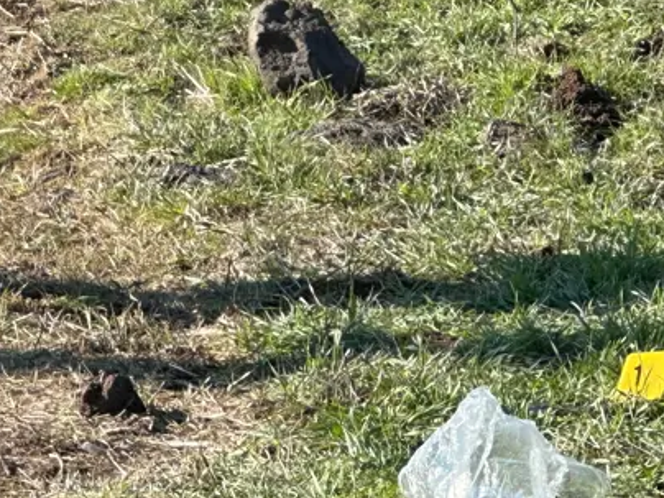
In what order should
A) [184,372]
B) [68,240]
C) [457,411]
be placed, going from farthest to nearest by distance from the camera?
[68,240] → [184,372] → [457,411]

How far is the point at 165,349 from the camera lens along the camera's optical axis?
10339 millimetres

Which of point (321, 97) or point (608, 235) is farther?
point (321, 97)

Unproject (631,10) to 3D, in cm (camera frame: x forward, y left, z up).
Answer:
(1422, -111, 88)

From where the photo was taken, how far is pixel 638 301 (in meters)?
10.4

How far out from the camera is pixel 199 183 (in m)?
12.3

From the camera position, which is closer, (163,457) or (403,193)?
(163,457)

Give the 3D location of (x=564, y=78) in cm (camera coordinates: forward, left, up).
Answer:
(1317, -80, 59)

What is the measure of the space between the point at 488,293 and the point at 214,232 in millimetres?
1306

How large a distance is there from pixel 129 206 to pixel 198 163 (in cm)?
50

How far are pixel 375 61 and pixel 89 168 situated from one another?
1.56 metres

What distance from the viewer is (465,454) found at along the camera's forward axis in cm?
813

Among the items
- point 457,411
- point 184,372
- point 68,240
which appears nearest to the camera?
point 457,411

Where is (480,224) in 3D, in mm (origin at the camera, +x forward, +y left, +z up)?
(11482, -445, 74)

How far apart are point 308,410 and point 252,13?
517cm

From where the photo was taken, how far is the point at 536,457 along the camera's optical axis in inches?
321

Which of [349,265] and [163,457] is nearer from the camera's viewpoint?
[163,457]

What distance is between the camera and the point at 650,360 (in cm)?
942

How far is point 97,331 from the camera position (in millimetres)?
10512

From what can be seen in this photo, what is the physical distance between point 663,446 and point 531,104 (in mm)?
4229

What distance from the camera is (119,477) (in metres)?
8.82

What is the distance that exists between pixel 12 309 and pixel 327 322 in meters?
1.10

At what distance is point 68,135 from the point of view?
44.0 feet
